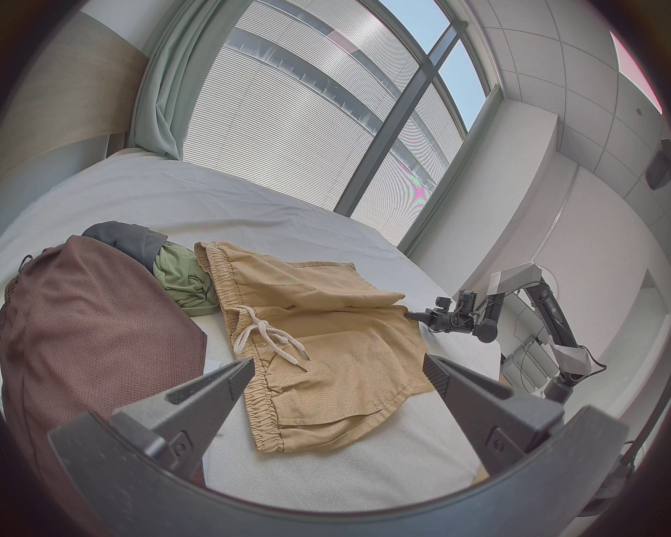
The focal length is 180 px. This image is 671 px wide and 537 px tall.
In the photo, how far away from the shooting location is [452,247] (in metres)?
1.83

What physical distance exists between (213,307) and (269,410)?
0.16 m

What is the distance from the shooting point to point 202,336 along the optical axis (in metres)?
0.19

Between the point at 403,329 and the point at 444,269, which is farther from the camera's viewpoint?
the point at 444,269

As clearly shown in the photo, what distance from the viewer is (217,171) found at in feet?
2.74

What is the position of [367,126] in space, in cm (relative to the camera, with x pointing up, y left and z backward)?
(114.8, -26.0, -121.3)

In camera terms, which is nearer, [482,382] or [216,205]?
[482,382]

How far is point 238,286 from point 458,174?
2421 millimetres

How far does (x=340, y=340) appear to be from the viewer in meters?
0.31

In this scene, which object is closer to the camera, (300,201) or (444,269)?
(300,201)

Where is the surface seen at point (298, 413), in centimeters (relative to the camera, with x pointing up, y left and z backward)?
(-16.8, 4.3, -17.3)

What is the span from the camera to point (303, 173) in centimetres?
122.5

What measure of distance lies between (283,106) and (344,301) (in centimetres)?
121.1

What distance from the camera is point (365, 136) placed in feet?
4.16

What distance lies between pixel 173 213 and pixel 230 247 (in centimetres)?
23.3

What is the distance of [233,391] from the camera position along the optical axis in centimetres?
6.7

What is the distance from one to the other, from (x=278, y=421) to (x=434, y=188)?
7.861 ft

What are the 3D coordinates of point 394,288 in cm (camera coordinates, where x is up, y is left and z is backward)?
(-7.5, -22.5, -67.0)

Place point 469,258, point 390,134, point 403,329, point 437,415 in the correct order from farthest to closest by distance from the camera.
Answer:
point 469,258 > point 390,134 > point 403,329 > point 437,415

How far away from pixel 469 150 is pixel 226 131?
2386 millimetres

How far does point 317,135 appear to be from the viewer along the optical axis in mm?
1083

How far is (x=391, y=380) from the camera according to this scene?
273 mm

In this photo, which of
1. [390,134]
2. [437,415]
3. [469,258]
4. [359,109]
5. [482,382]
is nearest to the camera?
[482,382]
